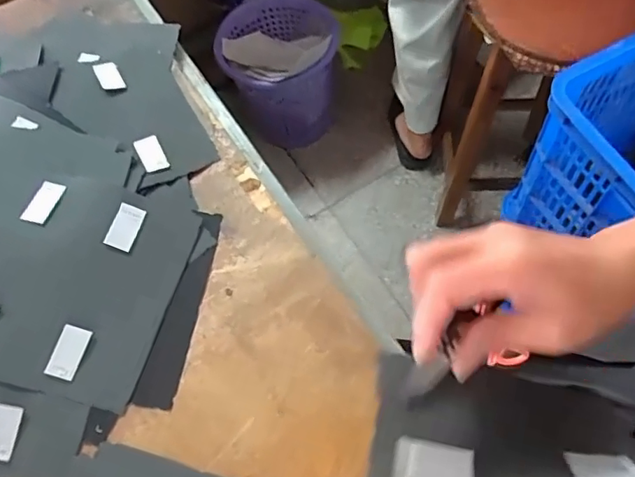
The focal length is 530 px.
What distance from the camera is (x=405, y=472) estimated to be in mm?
231

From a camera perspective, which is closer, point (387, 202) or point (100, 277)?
point (100, 277)

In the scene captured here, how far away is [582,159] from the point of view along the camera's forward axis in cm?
68.2

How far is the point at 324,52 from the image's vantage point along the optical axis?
1.225 metres

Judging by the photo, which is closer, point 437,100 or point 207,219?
point 207,219

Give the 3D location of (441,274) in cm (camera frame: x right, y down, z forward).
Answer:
(5.8, 1.7, 24.2)

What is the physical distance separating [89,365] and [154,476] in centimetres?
9.5

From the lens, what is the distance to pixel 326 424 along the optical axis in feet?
1.191

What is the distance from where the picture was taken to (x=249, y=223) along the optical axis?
1.476ft

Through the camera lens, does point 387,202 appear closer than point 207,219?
No

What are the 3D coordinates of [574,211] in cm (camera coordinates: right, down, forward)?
(37.9, -3.9, 75.8)

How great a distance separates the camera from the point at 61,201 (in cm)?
43.7

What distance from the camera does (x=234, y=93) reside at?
155.5 centimetres

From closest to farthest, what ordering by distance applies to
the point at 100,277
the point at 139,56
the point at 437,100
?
the point at 100,277 < the point at 139,56 < the point at 437,100

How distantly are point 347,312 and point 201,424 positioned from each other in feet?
0.436

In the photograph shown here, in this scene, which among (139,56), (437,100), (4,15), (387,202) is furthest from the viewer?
(387,202)

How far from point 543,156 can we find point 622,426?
51.3 centimetres

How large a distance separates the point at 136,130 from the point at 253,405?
271 mm

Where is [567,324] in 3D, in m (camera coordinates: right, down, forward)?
(0.118, 0.041, 0.240)

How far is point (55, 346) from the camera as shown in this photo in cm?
39.2

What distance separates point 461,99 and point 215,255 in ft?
3.326

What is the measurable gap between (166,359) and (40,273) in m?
0.114

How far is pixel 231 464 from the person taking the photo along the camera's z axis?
0.360m
